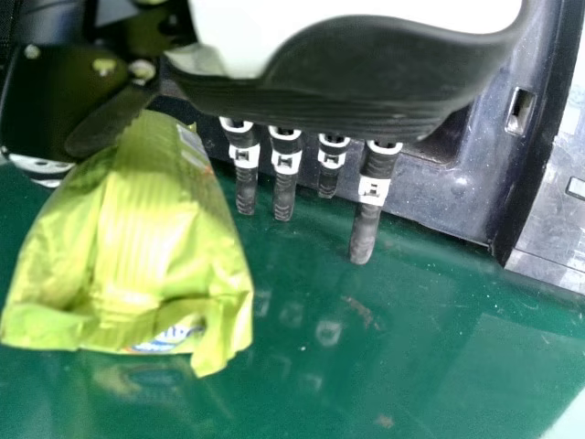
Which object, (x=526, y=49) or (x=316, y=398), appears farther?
(x=526, y=49)

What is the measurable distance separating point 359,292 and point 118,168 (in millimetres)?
101

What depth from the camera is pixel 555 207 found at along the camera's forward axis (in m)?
0.141

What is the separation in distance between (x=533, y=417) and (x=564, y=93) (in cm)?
14.3

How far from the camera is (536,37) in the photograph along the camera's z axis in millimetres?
138

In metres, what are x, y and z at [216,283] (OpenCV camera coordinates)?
(-0.020, 0.019, 0.071)

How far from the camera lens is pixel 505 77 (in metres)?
0.155

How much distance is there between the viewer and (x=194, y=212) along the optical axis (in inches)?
2.77

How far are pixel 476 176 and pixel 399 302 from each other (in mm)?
94

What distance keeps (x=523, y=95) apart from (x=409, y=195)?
89mm

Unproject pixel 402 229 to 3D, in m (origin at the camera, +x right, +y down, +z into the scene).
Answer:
(0.055, 0.018, 0.186)

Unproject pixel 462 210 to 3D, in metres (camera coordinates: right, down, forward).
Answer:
(0.092, 0.007, 0.185)

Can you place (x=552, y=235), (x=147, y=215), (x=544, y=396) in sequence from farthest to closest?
1. (x=552, y=235)
2. (x=544, y=396)
3. (x=147, y=215)

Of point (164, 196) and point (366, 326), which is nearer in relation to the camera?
point (164, 196)

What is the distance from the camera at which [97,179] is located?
0.198 ft

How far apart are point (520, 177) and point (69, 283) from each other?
7.83 inches

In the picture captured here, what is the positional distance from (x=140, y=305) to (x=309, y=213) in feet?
0.417

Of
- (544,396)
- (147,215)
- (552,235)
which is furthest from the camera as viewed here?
(552,235)

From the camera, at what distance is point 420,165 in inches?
7.38

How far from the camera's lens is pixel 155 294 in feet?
0.208

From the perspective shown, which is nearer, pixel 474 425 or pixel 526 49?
pixel 474 425

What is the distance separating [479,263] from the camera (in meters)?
0.166

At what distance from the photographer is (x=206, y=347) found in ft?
0.224
